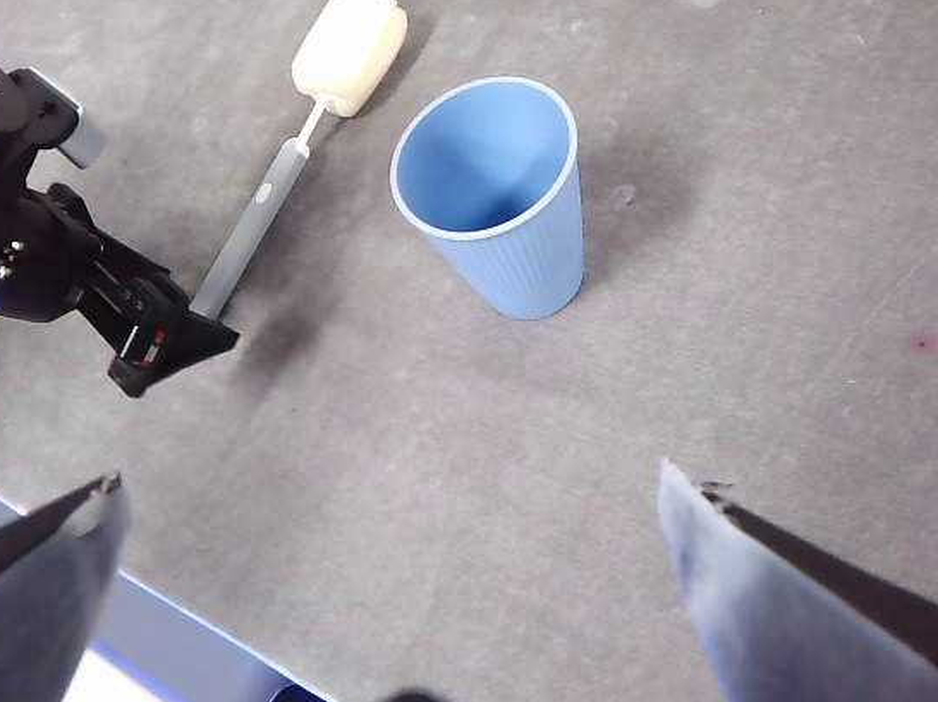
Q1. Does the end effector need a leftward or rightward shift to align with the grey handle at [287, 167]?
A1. left

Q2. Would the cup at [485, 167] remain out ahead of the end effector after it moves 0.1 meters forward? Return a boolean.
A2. True

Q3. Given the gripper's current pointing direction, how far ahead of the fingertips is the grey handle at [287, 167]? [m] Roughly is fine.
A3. 0.39

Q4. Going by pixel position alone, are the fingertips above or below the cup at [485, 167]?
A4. Below

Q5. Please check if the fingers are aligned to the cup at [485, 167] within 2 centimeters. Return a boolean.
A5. False

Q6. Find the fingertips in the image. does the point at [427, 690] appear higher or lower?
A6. Lower

